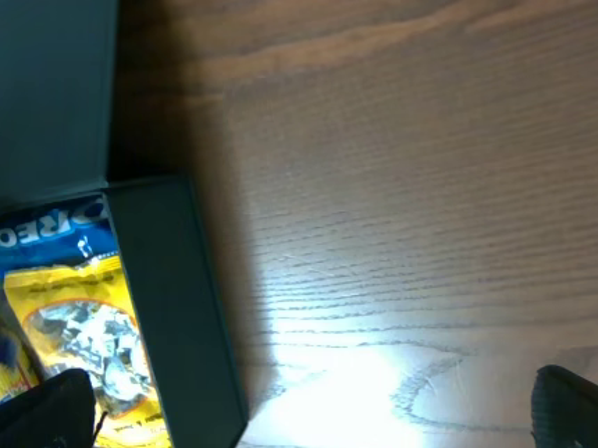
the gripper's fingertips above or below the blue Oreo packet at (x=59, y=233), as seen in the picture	below
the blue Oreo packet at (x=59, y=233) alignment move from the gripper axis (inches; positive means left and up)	+5.9, -1.5
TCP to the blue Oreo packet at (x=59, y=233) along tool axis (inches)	6.8
